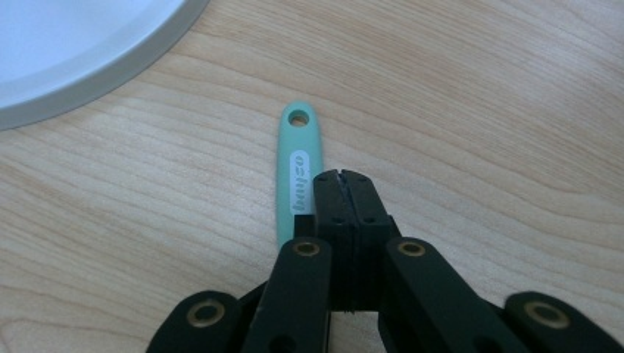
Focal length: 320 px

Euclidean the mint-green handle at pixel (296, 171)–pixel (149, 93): 7.5 cm.
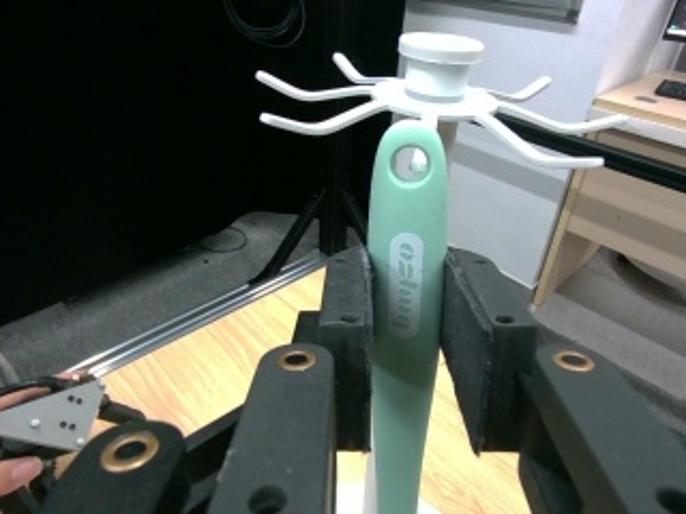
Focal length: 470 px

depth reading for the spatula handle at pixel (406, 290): 10.1 cm.
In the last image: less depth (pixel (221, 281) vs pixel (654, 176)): Pixel (654, 176).
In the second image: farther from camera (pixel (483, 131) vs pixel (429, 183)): Pixel (483, 131).
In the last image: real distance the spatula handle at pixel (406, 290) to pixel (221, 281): 165.1 cm.
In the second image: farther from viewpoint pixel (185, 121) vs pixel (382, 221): Pixel (185, 121).
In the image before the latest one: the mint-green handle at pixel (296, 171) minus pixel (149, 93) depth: -2.3 cm.
